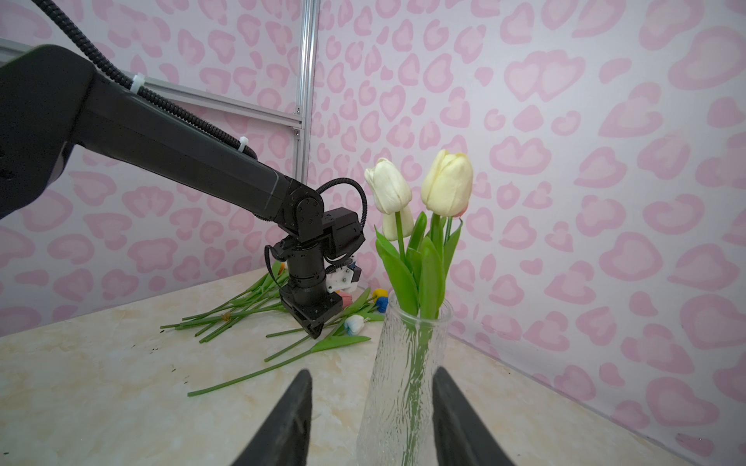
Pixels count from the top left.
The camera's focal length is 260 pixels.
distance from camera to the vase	268 mm
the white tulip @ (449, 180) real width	34 mm
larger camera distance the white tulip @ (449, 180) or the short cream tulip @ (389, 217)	The short cream tulip
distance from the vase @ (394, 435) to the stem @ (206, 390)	272 mm
